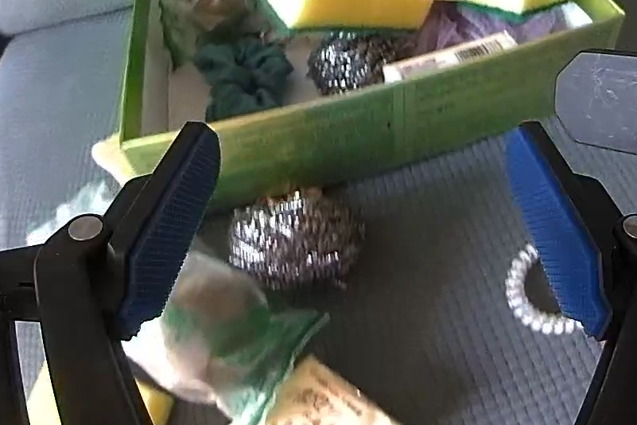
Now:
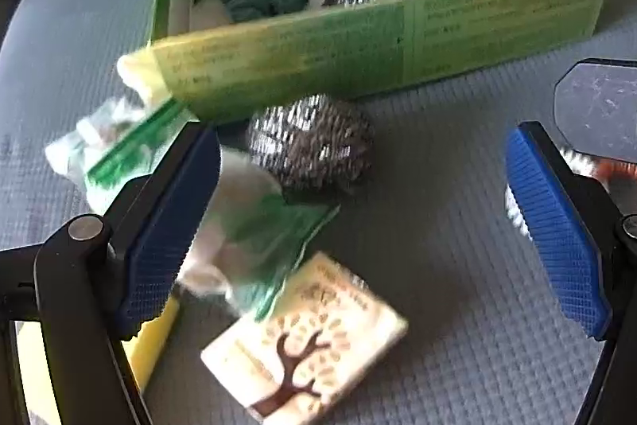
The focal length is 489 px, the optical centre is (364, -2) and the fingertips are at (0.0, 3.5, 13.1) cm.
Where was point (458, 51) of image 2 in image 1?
[454, 127]
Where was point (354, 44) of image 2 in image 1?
[339, 133]
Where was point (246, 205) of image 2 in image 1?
[230, 318]
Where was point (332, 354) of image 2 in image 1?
out of view
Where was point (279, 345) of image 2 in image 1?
out of view
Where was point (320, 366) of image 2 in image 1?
out of view
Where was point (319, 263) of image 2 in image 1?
[310, 368]
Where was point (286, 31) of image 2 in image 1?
[266, 126]
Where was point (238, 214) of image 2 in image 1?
[223, 328]
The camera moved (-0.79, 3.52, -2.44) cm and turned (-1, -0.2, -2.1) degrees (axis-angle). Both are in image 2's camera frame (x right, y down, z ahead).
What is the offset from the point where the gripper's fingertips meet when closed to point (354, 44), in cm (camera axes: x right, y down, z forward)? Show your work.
In image 1: (339, 133)
Lens distortion: small
Without the rotation = (339, 133) rotated by (1, 0.2, 2.1) degrees = (336, 123)
Disparity in y = 123 - 44 = 79 px
Pixels from centre = 123 - (-2) = 125 px
Depth = (focal length * move down - pixels from centre * move ahead) / disparity = (489 * 3.52 - 125 * (-2.44)) / 79 = (1721.28 - (-305)) / 79 = 2026.28 / 79 = 25.6 cm
Right of the camera = (x - centre x) * depth / focal length = (354 - 364) * 25.6 / 489 = -0.5 cm
Down from the camera = (y - centre y) * depth / focal length = (44 - (-2)) * 25.6 / 489 = 2.4 cm
Offset = (right, down, depth) - fingertips = (-0.5, 2.4, 25.6) - (0.0, 3.5, 13.1) = (-0.5, -1.1, 12.5) cm
Between the fingers? no
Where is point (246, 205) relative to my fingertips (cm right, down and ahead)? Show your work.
In image 1: (230, 318)
Lens distortion: too large to triangulate
Estimated depth ≈ 17.5 cm
Right of the camera ≈ -4.6 cm
Down from the camera ≈ 8.1 cm
Offset = (right, down, depth) - fingertips = (-4.6, 8.1, 17.5) - (0.0, 3.5, 13.1) = (-4.6, 4.6, 4.4) cm
Between the fingers? no
